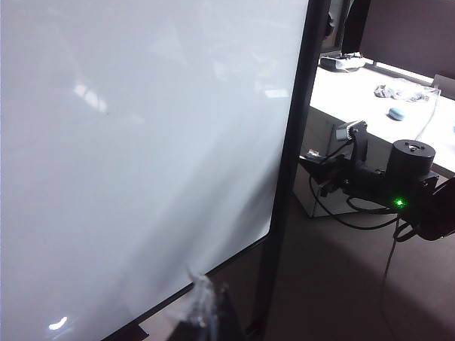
(1) How far are the fingers' ends from the whiteboard at (135, 130)? Answer in inches. Digits only.
Solution: 13.1
